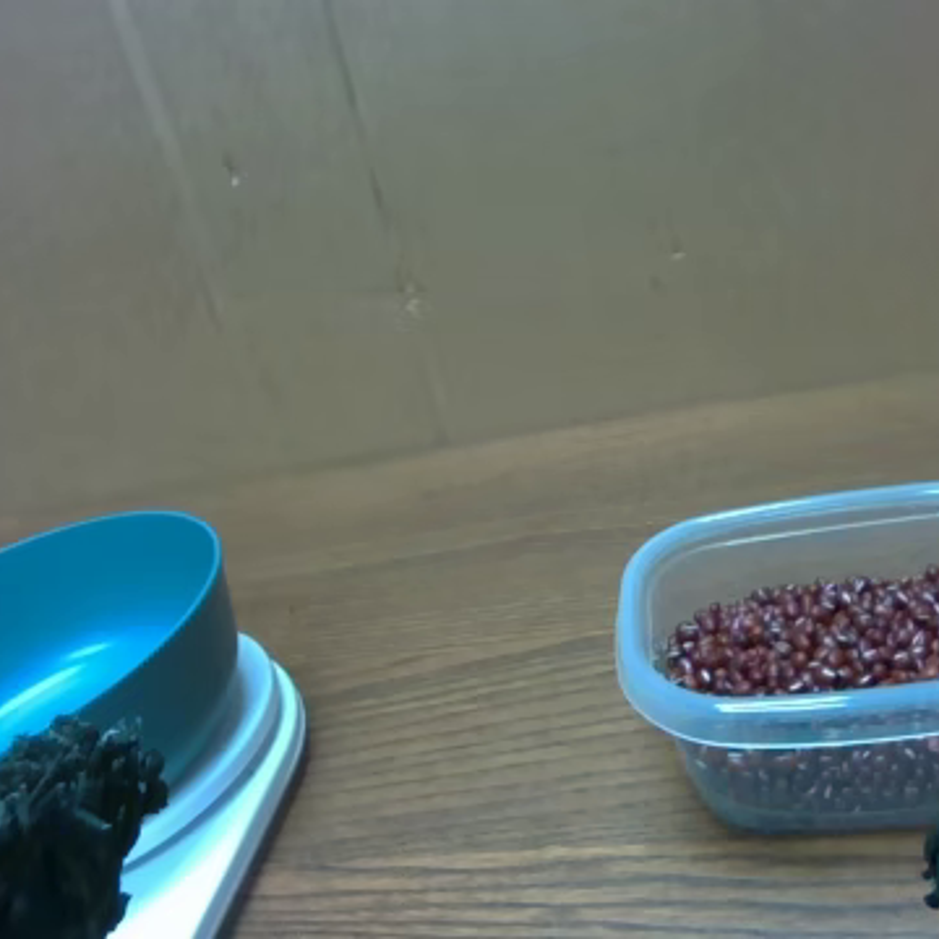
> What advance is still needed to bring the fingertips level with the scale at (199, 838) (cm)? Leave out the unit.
15.3
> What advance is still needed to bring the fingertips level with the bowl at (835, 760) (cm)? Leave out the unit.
12.1
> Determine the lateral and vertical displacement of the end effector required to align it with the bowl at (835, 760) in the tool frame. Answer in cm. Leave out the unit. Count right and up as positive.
(8.3, -11.3)
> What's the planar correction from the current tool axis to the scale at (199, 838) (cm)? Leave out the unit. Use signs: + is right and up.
(-13.2, -18.4)
